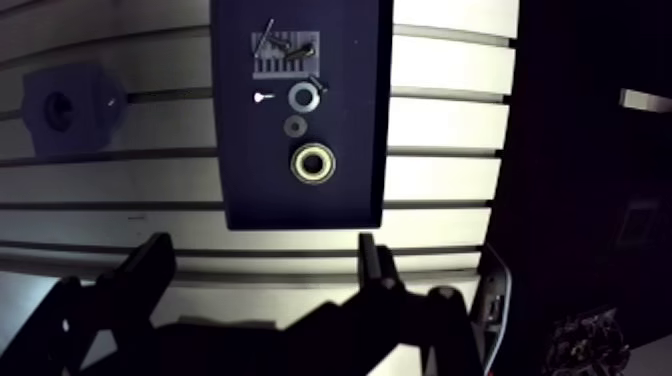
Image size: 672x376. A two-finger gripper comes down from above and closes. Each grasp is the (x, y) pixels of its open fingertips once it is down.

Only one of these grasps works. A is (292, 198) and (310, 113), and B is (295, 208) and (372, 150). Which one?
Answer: A

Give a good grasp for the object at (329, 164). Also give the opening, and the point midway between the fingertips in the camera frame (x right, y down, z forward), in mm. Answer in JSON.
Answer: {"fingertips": [[278, 162], [345, 157]], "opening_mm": 53, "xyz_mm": [-16, -30, 303]}

